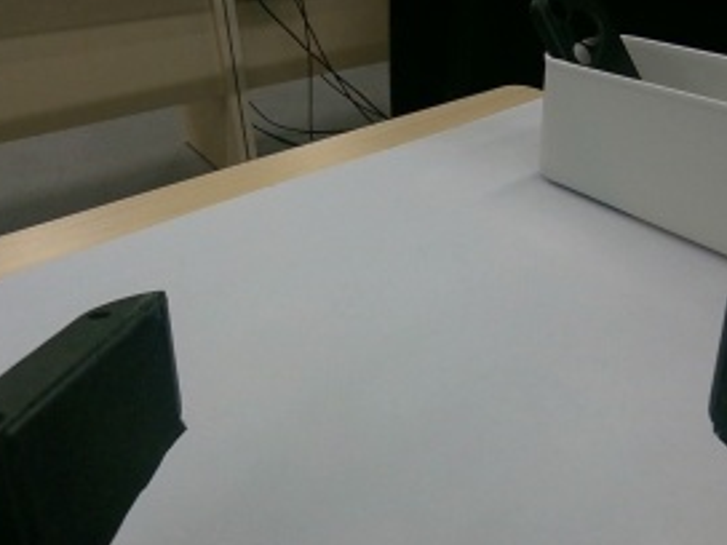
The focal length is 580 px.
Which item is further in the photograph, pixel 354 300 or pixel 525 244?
pixel 525 244

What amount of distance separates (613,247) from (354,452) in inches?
9.07

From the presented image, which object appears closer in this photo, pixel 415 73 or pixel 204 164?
pixel 415 73

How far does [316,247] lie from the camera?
38.5cm

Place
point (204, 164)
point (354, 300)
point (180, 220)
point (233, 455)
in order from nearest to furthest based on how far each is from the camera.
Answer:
point (233, 455), point (354, 300), point (180, 220), point (204, 164)

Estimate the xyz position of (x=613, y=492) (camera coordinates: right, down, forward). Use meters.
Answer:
(0.101, 0.089, 0.227)

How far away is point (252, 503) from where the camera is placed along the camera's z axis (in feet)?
0.758

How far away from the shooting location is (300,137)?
7.053ft

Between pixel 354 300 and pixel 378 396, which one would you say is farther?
pixel 354 300

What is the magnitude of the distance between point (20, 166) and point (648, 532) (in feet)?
7.756

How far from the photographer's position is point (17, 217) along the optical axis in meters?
1.815

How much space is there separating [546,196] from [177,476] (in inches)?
12.67

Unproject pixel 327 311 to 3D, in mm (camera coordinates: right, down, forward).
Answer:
(-20, 22, 330)

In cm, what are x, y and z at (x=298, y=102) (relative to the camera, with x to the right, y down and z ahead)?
(-23.5, -61.8, 212.9)

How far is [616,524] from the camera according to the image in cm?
21.5

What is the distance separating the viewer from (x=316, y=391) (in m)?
0.279

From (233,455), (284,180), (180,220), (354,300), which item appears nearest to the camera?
(233,455)

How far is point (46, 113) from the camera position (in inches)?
59.04

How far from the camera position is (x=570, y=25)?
413mm

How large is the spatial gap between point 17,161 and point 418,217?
219.5cm

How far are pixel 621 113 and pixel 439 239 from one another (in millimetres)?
144

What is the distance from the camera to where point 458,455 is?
245 mm

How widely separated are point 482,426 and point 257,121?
2.060 m
